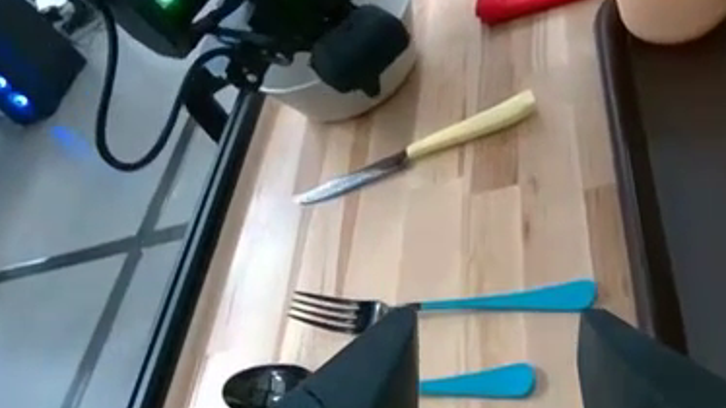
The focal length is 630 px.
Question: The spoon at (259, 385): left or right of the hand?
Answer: left

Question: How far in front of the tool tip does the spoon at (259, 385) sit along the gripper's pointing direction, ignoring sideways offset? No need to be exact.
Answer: approx. 24cm

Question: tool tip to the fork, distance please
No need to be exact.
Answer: approx. 33cm

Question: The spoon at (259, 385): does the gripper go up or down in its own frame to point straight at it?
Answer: down

